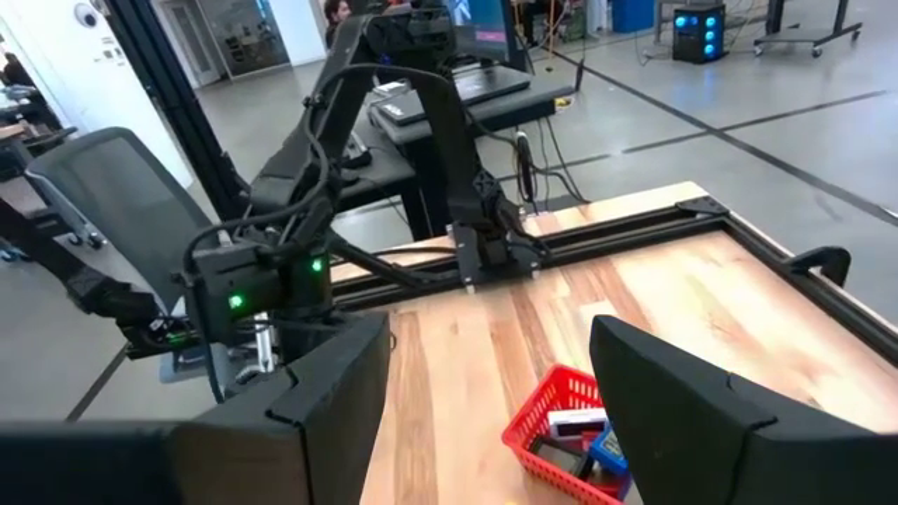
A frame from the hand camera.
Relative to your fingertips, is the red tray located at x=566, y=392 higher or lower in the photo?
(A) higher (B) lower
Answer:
B
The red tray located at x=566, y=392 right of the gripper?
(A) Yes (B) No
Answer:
A
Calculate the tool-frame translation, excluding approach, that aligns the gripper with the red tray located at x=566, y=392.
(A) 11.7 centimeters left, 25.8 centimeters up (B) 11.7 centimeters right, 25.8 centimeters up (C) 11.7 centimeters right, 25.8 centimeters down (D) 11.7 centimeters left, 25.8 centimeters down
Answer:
C
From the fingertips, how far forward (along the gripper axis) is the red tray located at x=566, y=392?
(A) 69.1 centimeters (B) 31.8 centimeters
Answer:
B
